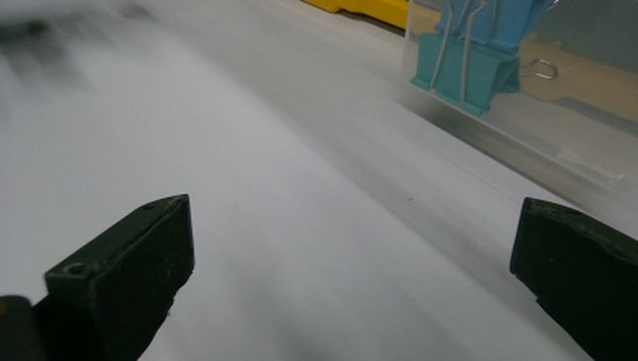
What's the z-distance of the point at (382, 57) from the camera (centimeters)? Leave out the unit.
23.9
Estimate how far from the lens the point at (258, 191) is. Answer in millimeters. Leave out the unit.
166
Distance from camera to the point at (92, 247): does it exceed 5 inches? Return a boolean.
False
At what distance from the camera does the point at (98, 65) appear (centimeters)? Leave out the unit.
26.0
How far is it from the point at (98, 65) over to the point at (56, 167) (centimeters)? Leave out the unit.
11.5
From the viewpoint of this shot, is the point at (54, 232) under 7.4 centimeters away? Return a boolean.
False
